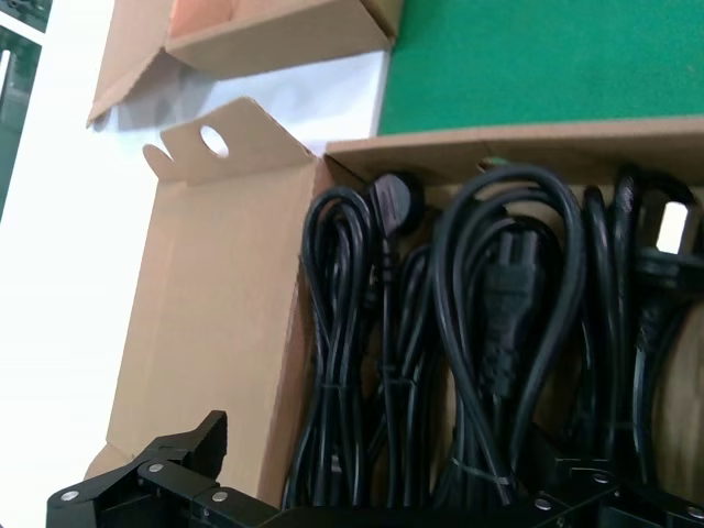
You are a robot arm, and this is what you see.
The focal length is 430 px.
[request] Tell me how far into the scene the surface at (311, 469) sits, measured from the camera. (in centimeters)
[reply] Depth: 23.6 centimeters.
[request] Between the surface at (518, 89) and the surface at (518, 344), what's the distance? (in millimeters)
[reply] Around 149 millimeters, point to point.
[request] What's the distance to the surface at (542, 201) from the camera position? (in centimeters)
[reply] Depth: 17.9 centimeters.
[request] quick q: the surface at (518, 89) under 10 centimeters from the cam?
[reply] no
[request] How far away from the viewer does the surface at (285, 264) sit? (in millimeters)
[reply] About 259 millimeters.
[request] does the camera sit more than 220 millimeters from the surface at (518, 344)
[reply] no
